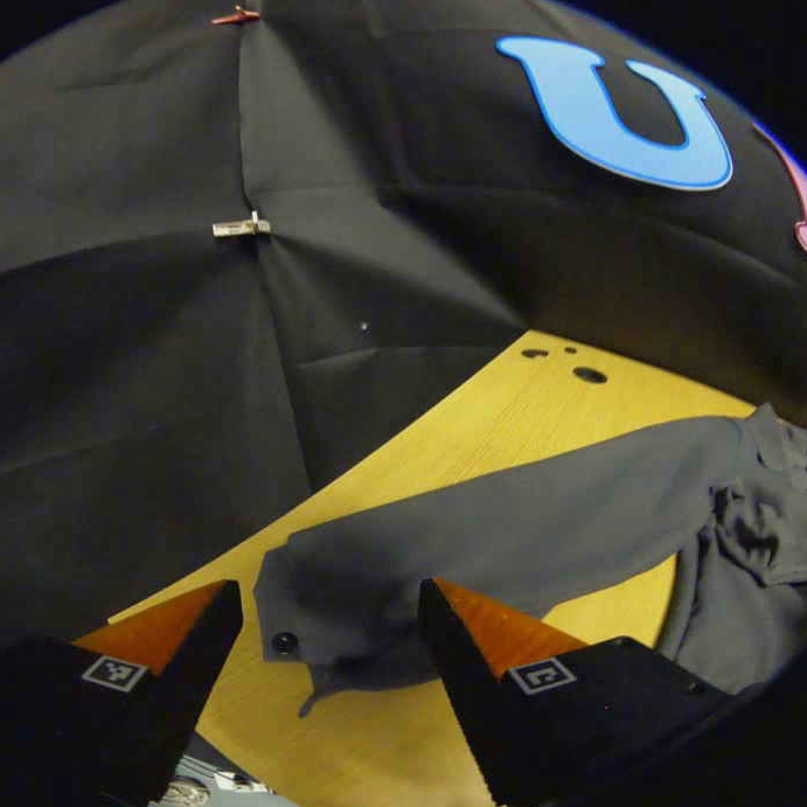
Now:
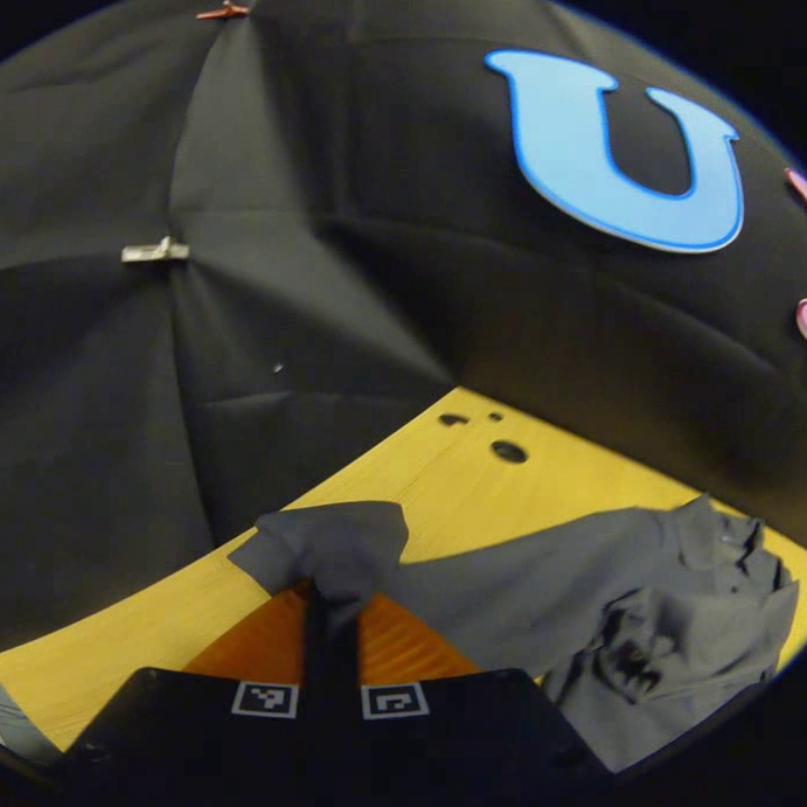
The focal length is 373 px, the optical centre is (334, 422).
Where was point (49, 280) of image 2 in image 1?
[142, 255]
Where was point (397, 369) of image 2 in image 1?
[474, 318]
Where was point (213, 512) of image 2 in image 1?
[312, 469]
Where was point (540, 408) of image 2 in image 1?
[606, 341]
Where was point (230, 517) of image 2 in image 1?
[327, 473]
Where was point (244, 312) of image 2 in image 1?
[329, 276]
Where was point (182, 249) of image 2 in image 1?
[265, 224]
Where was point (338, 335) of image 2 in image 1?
[417, 292]
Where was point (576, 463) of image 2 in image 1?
[650, 381]
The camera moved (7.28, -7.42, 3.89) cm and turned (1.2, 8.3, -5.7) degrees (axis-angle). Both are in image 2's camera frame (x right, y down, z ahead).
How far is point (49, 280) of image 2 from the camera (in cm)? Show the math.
In image 1: (142, 255)
Lens distortion: too large to triangulate
Estimated depth ≈ 35.3 cm
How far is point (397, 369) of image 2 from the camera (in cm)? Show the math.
In image 1: (474, 318)
Lens distortion: too large to triangulate
Estimated depth ≈ 60.3 cm
